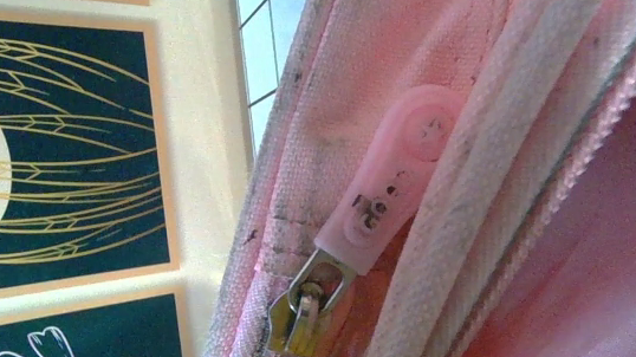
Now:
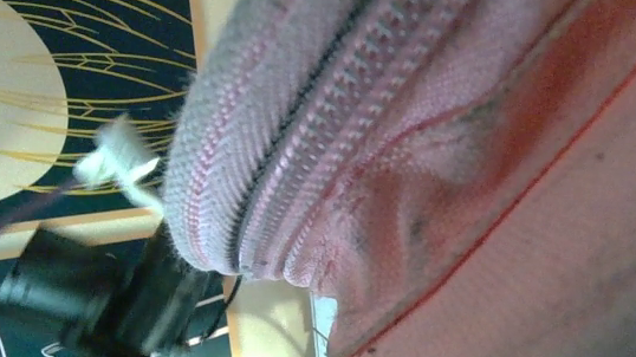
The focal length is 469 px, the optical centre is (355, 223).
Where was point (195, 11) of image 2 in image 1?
[153, 72]
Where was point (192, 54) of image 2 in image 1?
[148, 114]
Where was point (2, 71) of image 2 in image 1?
out of view
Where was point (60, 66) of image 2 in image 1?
[5, 129]
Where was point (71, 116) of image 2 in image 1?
[15, 180]
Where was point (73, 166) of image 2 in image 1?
[15, 232]
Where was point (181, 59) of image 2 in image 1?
[137, 119]
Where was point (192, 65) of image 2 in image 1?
[148, 125]
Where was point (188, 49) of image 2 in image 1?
[145, 109]
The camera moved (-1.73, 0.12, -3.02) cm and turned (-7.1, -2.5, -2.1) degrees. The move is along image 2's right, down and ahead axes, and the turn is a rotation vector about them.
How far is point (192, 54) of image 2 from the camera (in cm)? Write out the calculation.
Same point in image 1: (148, 114)
Lens distortion: small
With the camera's turn undone = (148, 114) rotated by (7.1, 2.5, 2.1) degrees = (170, 46)
Shift in x = 170 − 192 = -22 px
Pixels from centre = 170 − 355 = -185 px
Depth = (focal length × move right − pixels from centre × move ahead) ÷ shift = (469 × (-1.73) − (-185) × (-3.02)) ÷ (-22) = (-811.37 − 558.7) ÷ (-22) = -1370.07 ÷ (-22) = 62.3 cm
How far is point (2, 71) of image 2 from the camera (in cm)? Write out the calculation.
Same point in image 1: out of view, so can't triangulate
Depth by eye ≈ 54.0 cm
